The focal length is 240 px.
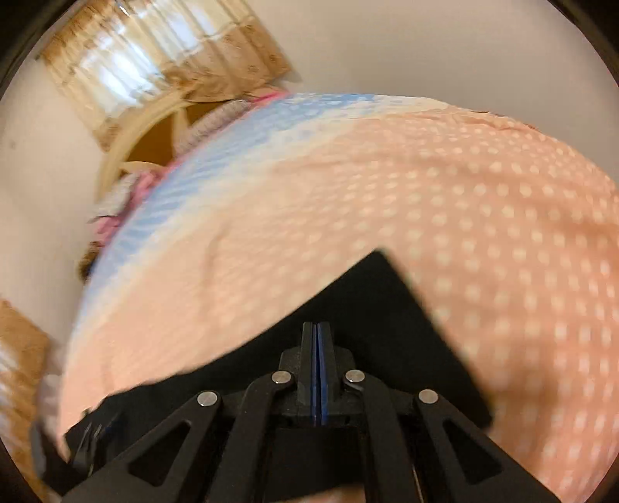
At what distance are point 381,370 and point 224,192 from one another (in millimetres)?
457

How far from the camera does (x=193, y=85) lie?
1.141 m

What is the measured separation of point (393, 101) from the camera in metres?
0.435

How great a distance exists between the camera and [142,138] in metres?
1.229

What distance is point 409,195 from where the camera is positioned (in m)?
0.193

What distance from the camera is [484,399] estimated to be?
83 mm

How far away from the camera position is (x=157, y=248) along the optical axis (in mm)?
482

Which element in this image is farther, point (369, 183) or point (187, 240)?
point (187, 240)

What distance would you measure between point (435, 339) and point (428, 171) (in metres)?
0.162

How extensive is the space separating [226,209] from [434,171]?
0.335 meters

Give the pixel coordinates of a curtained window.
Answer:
(128, 66)

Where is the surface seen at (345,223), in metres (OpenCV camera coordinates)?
(0.030, -0.039, 0.207)

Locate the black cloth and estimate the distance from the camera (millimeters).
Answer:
(379,310), 136 millimeters

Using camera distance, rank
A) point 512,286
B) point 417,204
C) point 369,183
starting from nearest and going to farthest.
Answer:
1. point 512,286
2. point 417,204
3. point 369,183

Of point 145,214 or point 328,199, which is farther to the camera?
point 145,214

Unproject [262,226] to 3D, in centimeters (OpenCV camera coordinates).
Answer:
(-5.8, -4.7, 27.4)

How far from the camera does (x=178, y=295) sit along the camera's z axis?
0.269m

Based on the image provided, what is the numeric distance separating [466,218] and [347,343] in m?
0.131

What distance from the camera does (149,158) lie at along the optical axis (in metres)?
1.345
